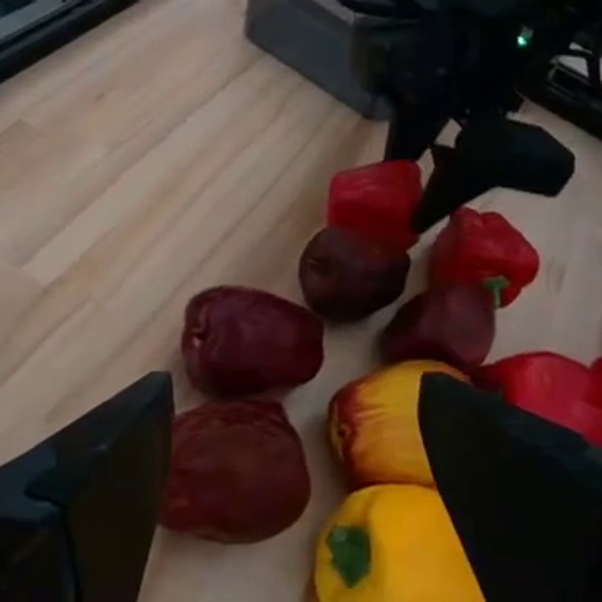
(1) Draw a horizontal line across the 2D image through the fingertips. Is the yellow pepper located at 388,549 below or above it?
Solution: In the 2D image, the yellow pepper located at 388,549 is below the fingertips.
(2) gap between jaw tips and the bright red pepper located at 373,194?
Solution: Around 27.8 centimeters to the bright red pepper located at 373,194.
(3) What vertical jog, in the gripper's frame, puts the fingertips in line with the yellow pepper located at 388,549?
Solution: In gripper coordinates, the vertical correction needed to align with the yellow pepper located at 388,549 is 13.8 centimeters down.
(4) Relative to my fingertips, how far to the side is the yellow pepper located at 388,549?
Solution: Roughly 5.3 centimeters right for the yellow pepper located at 388,549.
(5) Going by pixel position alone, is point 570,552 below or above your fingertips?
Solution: In the picture, point 570,552 is below the fingertips.
